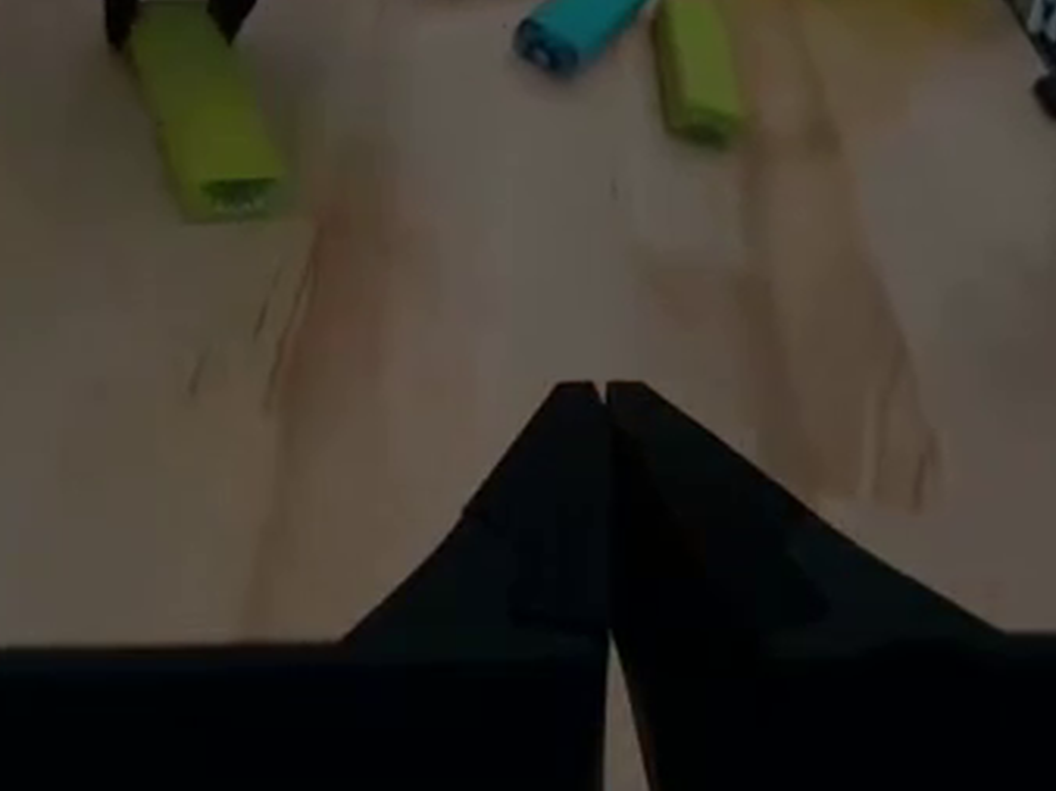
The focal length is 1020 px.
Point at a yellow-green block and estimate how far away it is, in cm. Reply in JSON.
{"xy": [226, 164], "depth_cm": 26.3}
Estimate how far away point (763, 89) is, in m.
0.405
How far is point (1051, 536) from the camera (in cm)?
28.5
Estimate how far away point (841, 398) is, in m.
0.296
